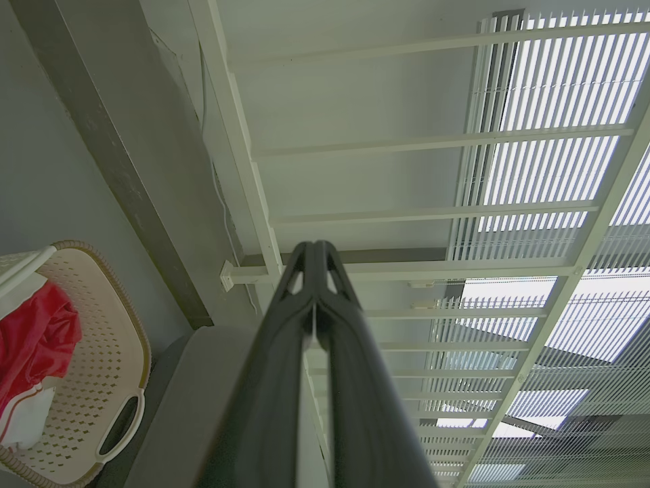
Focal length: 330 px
Operator: Okay, how far behind pixel (209, 354) does pixel (579, 96) sit? Tell me briefly.
Robot: My estimate is 0.138 m.
Operator: Okay, how far behind pixel (191, 420) does pixel (230, 358) sit? Tell me briefly.
Robot: My estimate is 0.103 m.
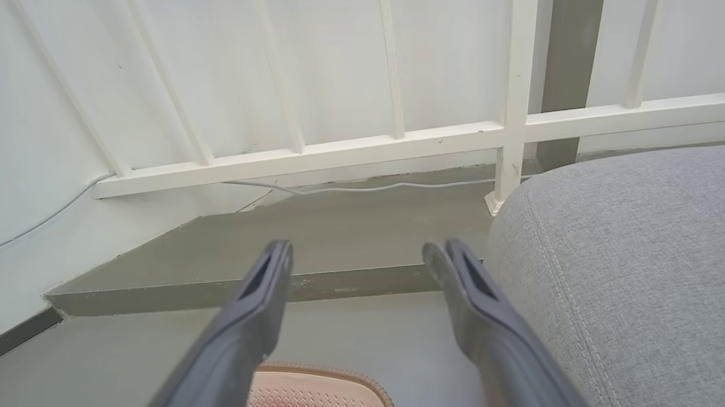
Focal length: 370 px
Operator: Okay, how far behind pixel (679, 320) does pixel (383, 244) sit? Tell me briefly.
Robot: My estimate is 0.514 m.
Operator: Okay, how far behind pixel (717, 241) does pixel (332, 42) sit? Tell me briefly.
Robot: My estimate is 0.595 m.
